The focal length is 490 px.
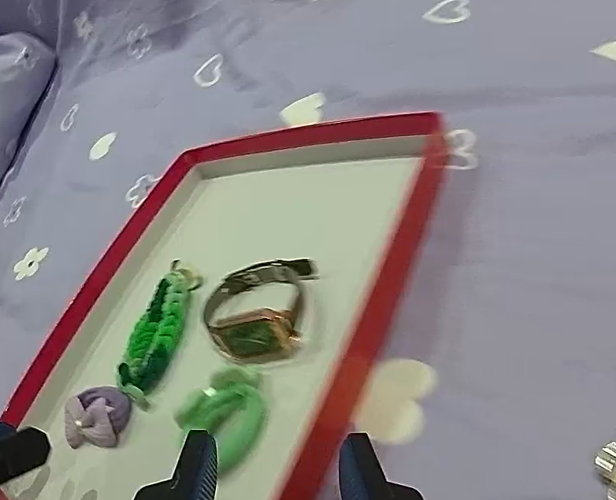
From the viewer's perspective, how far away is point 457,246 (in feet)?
0.736

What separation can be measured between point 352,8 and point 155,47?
0.250 metres

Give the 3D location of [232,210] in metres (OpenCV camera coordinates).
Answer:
(-0.051, -0.027, 0.330)

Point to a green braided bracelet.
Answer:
(154, 335)

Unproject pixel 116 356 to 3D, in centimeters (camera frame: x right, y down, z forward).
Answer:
(-11.9, 6.4, 27.9)

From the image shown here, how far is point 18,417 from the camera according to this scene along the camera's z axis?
10.04 inches

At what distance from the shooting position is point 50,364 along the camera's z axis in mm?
279

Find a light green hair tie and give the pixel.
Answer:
(227, 405)

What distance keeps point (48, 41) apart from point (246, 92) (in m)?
0.461

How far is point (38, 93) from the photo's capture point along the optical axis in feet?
2.111

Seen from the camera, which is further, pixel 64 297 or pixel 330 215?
pixel 64 297

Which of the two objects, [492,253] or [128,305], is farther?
[128,305]

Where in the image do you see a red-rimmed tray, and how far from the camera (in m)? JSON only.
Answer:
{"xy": [384, 283], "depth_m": 0.200}

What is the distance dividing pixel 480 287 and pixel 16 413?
279mm

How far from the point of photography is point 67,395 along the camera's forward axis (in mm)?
275

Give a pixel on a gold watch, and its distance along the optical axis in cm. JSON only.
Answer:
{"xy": [259, 317], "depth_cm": 21.2}

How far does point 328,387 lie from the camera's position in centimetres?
16.6

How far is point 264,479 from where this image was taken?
0.180m

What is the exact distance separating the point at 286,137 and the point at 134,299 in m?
0.150

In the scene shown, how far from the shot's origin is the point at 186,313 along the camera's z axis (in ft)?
0.907

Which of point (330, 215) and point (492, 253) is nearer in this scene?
point (492, 253)

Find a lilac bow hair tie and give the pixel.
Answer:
(97, 420)
